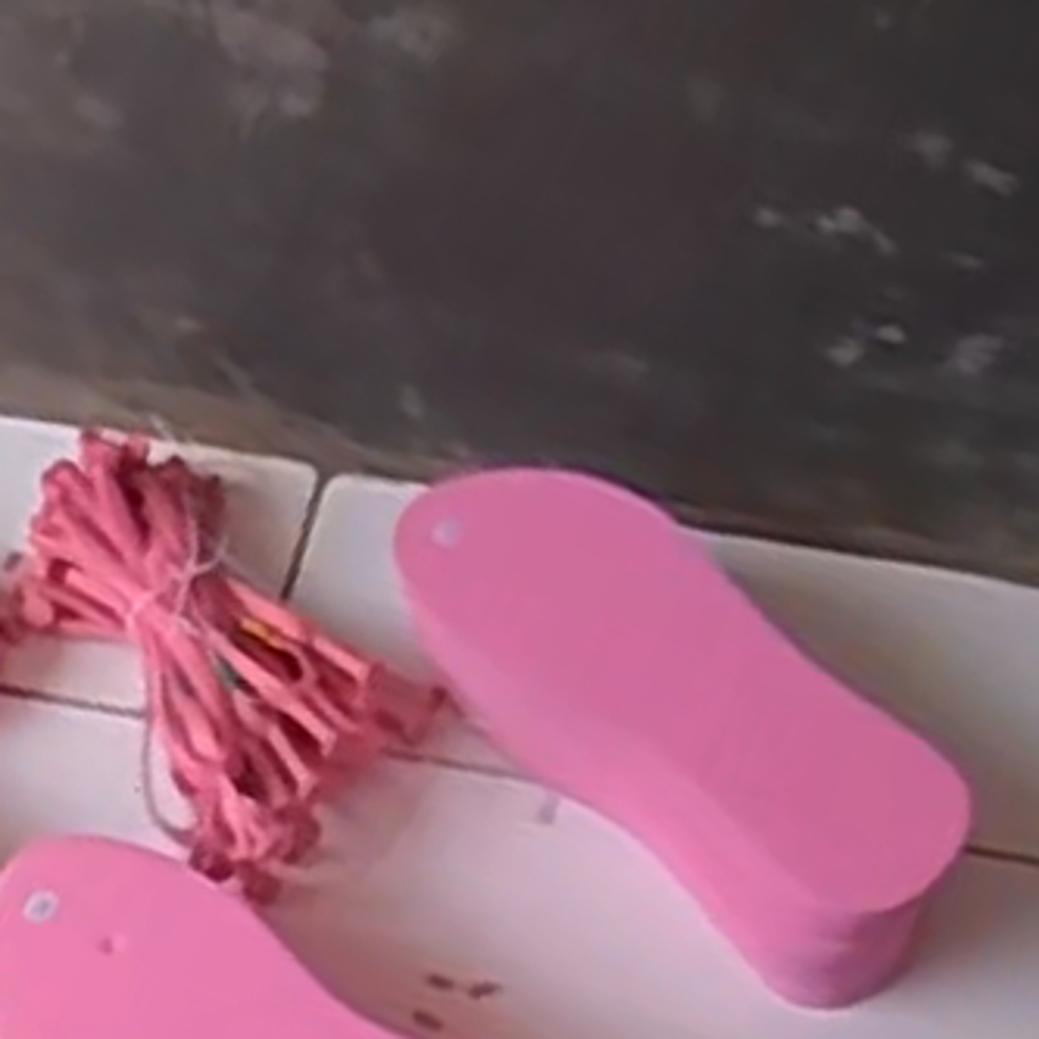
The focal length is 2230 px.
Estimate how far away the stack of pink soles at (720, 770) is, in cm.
88.6
